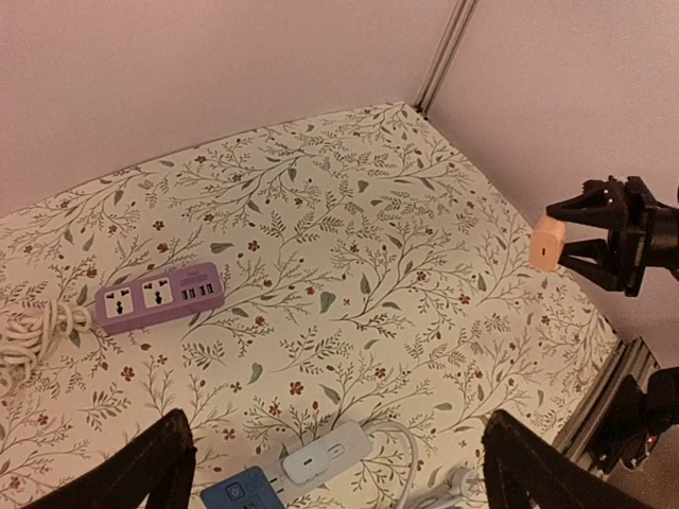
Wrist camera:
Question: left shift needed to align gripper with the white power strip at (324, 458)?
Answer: yes

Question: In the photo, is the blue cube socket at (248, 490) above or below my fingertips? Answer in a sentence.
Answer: The blue cube socket at (248, 490) appears below the fingertips in the photo.

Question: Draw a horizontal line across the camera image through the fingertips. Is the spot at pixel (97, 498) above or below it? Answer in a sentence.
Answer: The spot at pixel (97, 498) appears below the fingertips in the camera image.

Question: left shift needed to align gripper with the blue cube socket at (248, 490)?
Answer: yes

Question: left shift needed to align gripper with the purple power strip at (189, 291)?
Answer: yes

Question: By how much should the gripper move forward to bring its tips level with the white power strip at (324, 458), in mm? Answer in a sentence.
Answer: Ignoring sideways offset, the white power strip at (324, 458) is ahead of the fingertips along the approach axis by 124mm.

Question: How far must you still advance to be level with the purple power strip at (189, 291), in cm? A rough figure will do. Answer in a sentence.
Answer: Ignoring sideways offset, the purple power strip at (189, 291) is ahead of the fingertips along the approach axis by 28cm.

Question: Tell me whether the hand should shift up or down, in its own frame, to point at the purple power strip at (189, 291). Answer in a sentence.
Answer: To aim directly at the purple power strip at (189, 291), the end effector must shift, in its own frame, down.

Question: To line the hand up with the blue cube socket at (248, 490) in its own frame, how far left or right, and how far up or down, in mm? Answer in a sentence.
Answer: The in-plane displacement from the gripper axis to the blue cube socket at (248, 490) amounts to 74mm to the left and 199mm down.

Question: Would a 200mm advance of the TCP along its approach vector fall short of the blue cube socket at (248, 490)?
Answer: no

